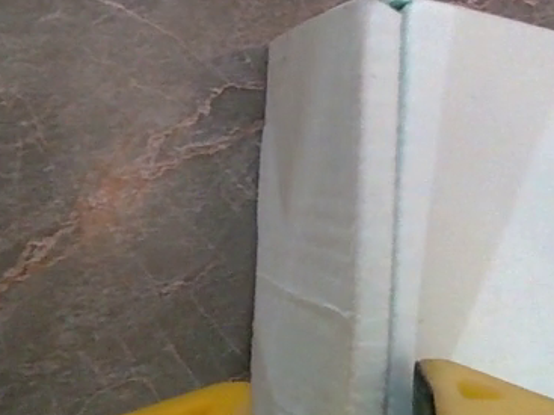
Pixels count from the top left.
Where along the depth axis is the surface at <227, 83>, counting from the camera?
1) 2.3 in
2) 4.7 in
2
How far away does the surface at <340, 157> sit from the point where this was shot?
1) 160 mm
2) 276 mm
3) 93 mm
3
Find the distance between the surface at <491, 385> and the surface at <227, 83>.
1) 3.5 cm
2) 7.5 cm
2
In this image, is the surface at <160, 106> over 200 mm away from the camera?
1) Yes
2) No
2
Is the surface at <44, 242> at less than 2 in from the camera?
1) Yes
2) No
2
